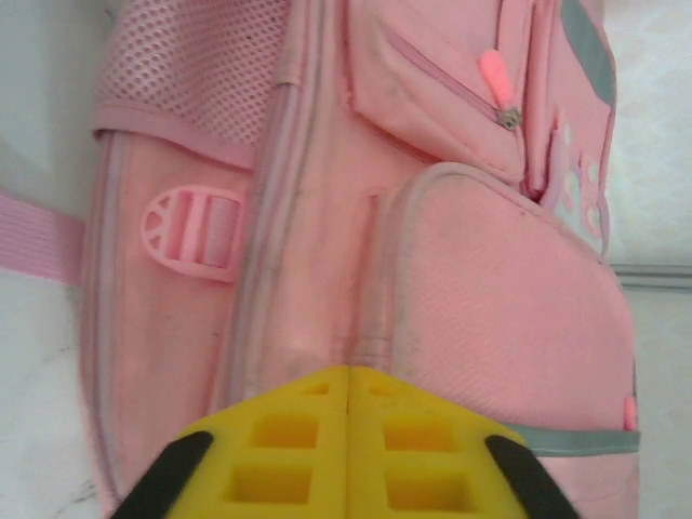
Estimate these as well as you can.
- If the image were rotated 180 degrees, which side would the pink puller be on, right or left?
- left
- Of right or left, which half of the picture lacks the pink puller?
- left
